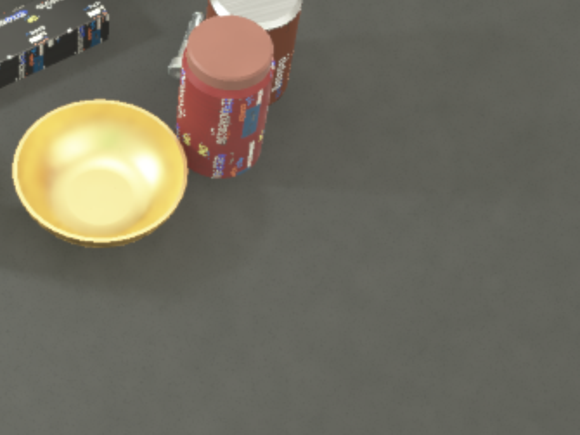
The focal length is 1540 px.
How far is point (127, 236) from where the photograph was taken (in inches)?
45.36

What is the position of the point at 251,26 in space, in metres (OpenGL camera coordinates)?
(-0.029, 0.144, -1.169)

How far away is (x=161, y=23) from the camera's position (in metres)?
1.33

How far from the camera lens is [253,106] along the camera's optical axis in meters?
1.17

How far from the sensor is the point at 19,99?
4.152 ft

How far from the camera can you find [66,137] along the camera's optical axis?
1.23 meters

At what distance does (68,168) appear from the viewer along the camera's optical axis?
1226mm

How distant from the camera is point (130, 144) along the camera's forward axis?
1.23m

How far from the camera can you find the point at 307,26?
1.34 m

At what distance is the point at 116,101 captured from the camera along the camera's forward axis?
122.2cm
